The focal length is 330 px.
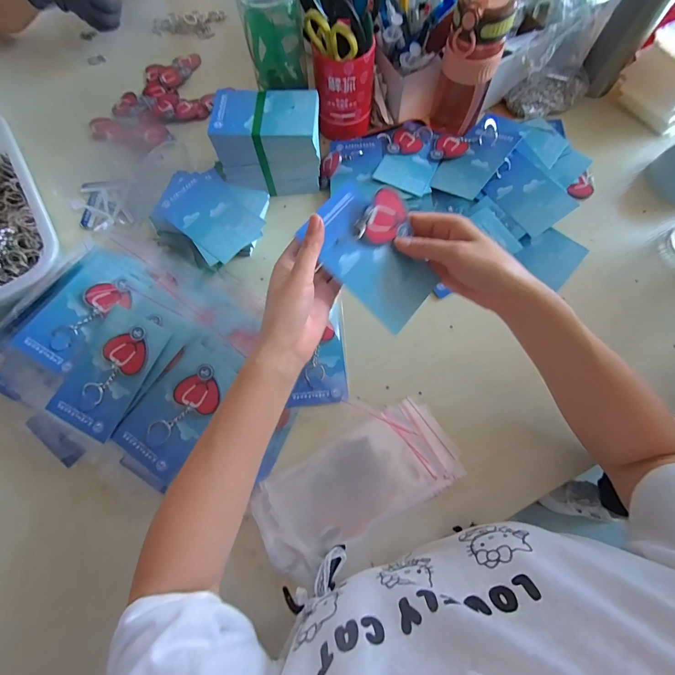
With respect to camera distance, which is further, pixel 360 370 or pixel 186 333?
pixel 360 370

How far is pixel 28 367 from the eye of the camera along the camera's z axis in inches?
15.08

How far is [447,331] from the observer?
0.443m

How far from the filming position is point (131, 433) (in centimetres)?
36.3

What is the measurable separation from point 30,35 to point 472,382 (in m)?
1.062

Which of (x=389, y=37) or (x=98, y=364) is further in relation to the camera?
(x=389, y=37)

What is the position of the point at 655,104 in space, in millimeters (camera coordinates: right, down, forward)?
(505, -370, 532)

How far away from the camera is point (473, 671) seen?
0.182m

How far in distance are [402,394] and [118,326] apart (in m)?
0.345

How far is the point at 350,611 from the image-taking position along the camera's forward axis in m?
0.243

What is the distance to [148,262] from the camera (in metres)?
0.414

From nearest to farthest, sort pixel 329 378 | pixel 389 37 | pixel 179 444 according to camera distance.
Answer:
1. pixel 179 444
2. pixel 329 378
3. pixel 389 37

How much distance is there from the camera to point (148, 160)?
1.822ft

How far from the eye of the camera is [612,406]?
314 millimetres

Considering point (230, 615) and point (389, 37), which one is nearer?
point (230, 615)

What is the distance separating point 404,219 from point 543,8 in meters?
0.530

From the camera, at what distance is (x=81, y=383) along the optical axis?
1.206ft

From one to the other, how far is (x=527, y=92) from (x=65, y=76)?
0.996 metres

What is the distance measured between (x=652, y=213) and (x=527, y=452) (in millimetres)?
423

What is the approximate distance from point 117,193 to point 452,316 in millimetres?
545

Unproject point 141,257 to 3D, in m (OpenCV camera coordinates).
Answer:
(-0.242, -0.099, 0.414)

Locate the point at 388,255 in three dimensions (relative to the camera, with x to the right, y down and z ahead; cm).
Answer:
(5.0, -7.9, 32.6)

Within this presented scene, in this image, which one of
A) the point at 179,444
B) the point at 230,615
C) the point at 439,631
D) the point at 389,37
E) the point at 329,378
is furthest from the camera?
the point at 389,37
